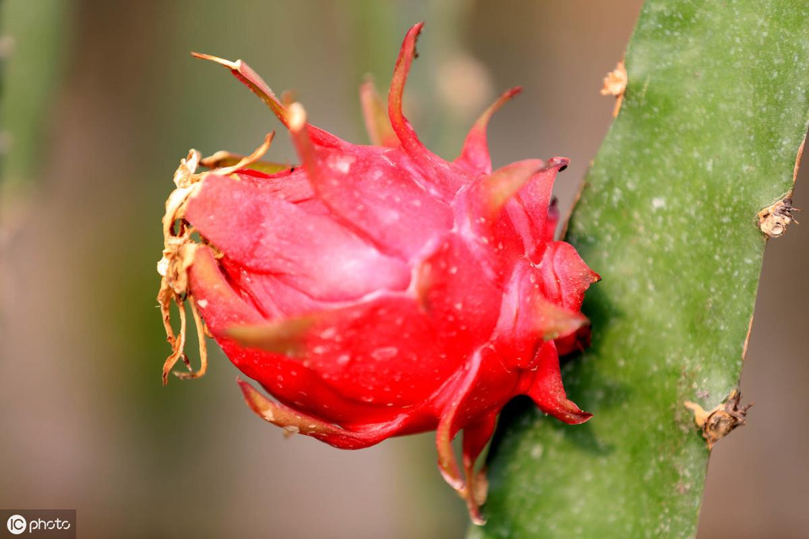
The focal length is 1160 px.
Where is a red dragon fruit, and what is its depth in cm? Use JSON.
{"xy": [376, 279], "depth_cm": 28.0}
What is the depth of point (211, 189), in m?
0.300
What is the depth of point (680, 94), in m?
0.351
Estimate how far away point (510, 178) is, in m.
0.290
